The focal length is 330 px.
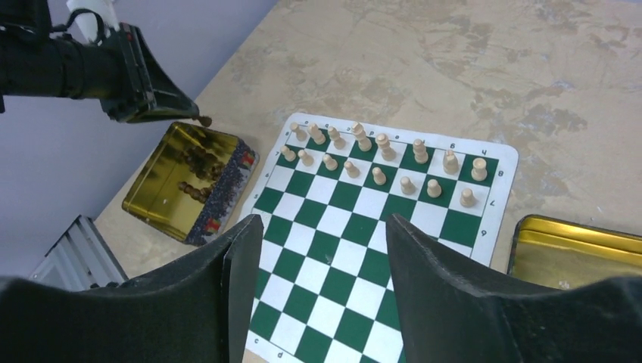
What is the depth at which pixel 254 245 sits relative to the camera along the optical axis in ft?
0.445

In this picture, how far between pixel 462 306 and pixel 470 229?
32.3 centimetres

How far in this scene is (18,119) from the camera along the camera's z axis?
500mm

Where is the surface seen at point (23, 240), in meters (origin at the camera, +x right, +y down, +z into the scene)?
(-0.545, 0.097, 0.584)

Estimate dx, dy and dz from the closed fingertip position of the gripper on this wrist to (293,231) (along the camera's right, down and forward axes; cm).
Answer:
(-4.4, 4.4, 29.5)

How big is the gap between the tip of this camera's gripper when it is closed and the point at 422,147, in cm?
27.1

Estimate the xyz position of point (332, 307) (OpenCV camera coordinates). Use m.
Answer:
(0.006, 0.141, 0.385)

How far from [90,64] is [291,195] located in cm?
27.2

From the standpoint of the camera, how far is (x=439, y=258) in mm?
92

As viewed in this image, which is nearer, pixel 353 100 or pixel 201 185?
pixel 353 100

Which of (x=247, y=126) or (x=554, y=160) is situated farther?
(x=247, y=126)

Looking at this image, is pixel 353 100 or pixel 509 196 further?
pixel 353 100

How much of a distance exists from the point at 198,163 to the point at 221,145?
0.155ft

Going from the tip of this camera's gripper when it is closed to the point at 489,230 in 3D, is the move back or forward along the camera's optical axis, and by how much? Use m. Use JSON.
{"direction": "forward", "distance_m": 0.206}

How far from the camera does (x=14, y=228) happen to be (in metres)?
0.564

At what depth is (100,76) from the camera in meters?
0.338

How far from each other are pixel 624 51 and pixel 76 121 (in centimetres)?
79.6

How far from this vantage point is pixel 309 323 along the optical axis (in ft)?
1.274

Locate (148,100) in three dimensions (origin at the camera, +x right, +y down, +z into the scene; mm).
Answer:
(-199, -96, 363)

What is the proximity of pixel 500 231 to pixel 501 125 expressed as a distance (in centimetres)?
13.5

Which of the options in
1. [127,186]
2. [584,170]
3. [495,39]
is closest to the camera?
[584,170]

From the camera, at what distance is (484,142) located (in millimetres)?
396

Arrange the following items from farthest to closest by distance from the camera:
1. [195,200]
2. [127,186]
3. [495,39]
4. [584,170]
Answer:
[127,186] > [195,200] > [495,39] > [584,170]

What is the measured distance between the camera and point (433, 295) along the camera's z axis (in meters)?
0.087

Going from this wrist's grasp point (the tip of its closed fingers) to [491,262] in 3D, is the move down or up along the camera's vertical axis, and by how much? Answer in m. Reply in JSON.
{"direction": "down", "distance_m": 0.064}

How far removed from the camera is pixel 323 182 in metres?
0.459

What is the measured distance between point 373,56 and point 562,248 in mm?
372
